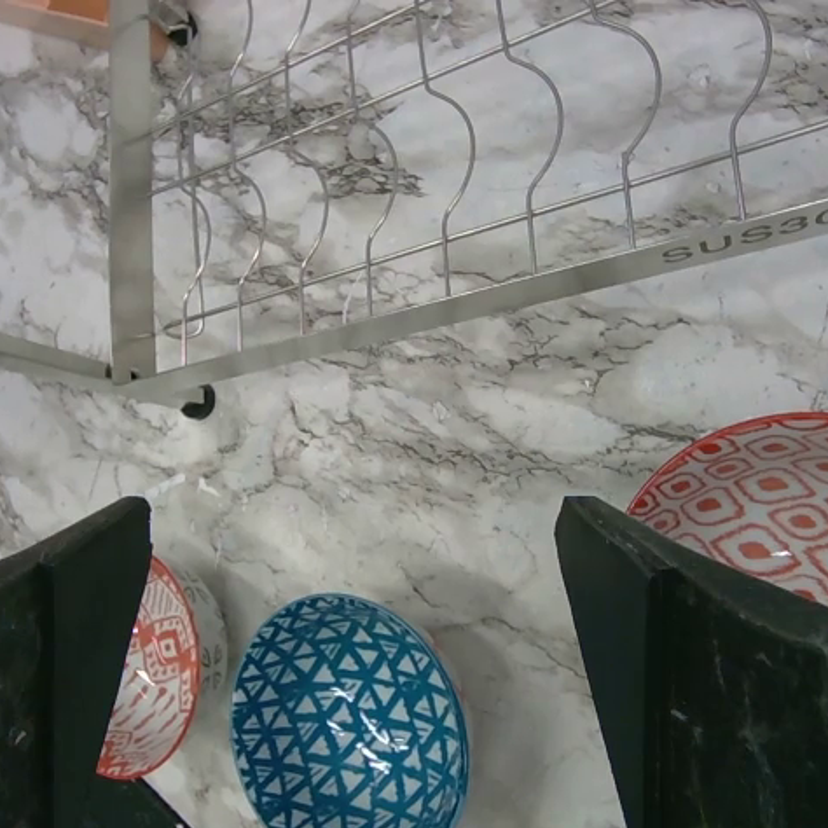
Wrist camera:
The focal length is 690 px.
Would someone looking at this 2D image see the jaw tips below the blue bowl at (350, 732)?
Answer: no
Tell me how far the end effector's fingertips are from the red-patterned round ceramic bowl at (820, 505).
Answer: roughly 175 mm
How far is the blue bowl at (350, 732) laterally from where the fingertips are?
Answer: left: 10 mm
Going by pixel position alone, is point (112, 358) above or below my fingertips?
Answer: above
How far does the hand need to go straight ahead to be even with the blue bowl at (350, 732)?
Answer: roughly 15 mm
